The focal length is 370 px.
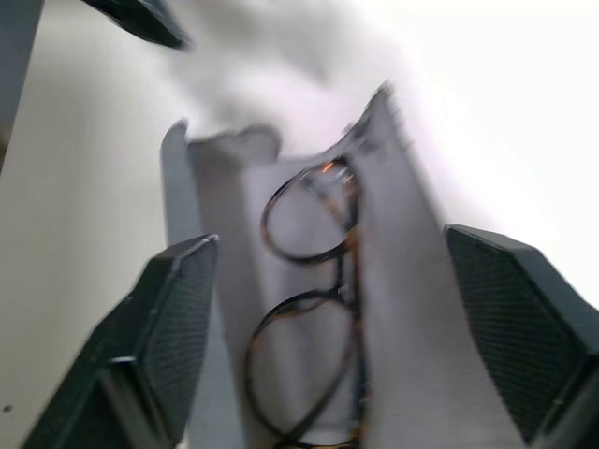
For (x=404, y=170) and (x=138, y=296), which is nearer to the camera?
(x=138, y=296)

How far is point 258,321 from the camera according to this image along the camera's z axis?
0.160 metres

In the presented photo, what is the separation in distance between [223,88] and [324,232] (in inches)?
4.33

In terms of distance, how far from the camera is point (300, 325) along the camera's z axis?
0.161 metres

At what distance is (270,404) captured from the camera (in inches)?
5.71

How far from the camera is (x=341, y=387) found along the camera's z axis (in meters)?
0.150

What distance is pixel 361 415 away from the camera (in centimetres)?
14.5

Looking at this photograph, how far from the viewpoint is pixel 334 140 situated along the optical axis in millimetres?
211

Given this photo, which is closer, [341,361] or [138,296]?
[138,296]

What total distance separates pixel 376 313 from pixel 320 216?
5.5cm

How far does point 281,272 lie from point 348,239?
37 millimetres

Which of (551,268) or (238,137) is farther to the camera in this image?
(238,137)

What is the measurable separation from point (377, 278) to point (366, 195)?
0.046 meters

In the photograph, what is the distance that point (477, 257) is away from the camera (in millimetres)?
84

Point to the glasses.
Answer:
(314, 310)

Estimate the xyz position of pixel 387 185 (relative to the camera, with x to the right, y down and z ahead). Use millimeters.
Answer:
(50, -21, 199)

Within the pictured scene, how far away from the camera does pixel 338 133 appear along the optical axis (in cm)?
21.4

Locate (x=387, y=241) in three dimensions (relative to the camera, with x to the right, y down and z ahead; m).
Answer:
(0.046, 0.009, 0.183)
